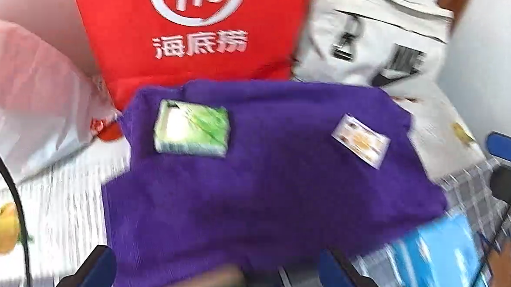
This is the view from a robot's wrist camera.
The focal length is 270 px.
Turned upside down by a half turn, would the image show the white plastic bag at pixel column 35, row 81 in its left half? no
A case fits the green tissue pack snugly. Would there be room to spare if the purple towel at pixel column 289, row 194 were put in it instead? no
